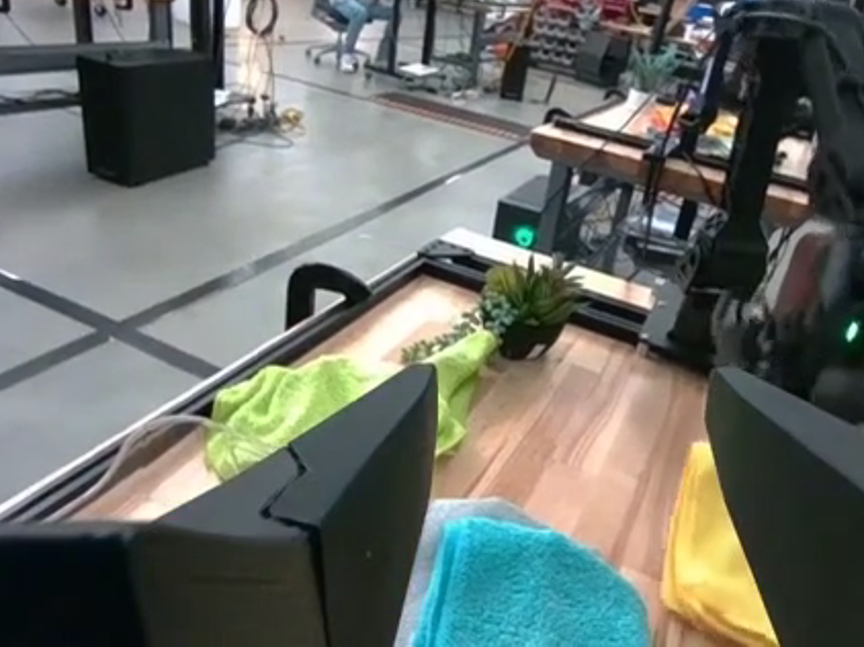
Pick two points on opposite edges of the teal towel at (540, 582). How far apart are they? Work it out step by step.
Real size ≈ 12.5 cm
Edges: (433, 582), (627, 582)
Apparent size = 627 − 433 = 194 px
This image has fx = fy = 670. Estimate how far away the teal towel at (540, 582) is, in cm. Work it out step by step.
Distance = focal length × real size ÷ apparent size = 670 × 12.5 ÷ 194 = 43.2 cm
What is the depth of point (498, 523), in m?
0.423
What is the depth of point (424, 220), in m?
3.464
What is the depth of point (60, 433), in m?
1.710
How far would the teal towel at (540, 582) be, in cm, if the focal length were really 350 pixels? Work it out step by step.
Distance = focal length × real size ÷ apparent size = 350 × 12.5 ÷ 194 = 22.6 cm
